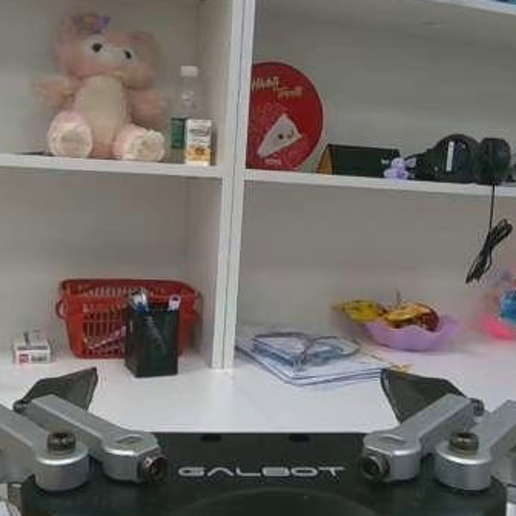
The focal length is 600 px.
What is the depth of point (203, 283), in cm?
110.4
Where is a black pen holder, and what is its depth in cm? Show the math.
Pixel: (151, 330)
Endpoints: (152, 306), (152, 377)
Apparent size = 377 - 306 = 71 px
Actual size ~ 11.6 cm
Depth = focal length * actual size / apparent size = 600 * 11.6 / 71 = 98.0 cm
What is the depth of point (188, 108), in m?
1.073
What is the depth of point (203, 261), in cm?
110.8
